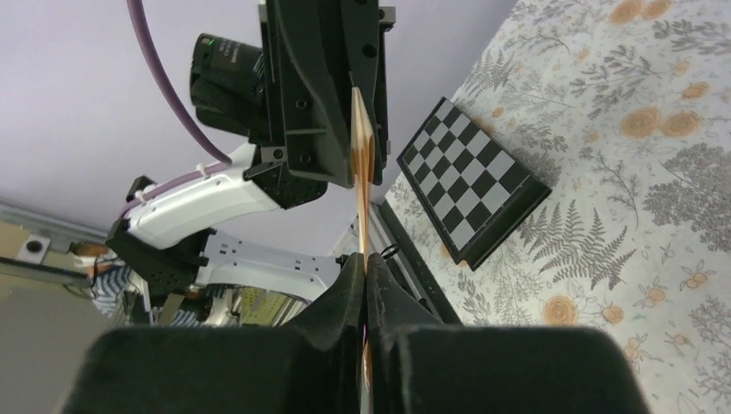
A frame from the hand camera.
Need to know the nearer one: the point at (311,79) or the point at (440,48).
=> The point at (311,79)
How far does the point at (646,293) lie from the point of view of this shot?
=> ~14.2 inches
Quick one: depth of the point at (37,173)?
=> ~26.6 inches
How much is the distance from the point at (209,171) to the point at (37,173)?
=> ~20.8 inches
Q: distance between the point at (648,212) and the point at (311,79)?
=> ~15.1 inches
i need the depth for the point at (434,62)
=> ~30.2 inches
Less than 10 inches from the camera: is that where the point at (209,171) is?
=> No
